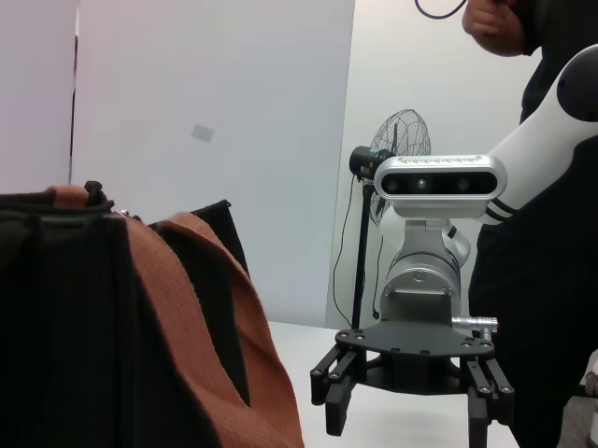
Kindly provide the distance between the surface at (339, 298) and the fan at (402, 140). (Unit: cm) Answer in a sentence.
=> Taking depth into account, the surface at (339, 298) and the fan at (402, 140) are 86 cm apart.
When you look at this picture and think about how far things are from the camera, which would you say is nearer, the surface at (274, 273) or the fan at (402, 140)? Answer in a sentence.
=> Of the surface at (274, 273) and the fan at (402, 140), the shallower in depth is the surface at (274, 273).
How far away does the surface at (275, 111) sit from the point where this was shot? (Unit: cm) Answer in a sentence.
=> The distance from the camera to the surface at (275, 111) is 81 cm.
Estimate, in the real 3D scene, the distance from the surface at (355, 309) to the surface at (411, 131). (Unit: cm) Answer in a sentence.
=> The actual distance between the surface at (355, 309) and the surface at (411, 131) is close to 91 cm.
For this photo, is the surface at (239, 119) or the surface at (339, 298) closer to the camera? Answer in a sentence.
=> Comparing how far the surface at (239, 119) and the surface at (339, 298) are from the camera, the nearer is the surface at (239, 119).
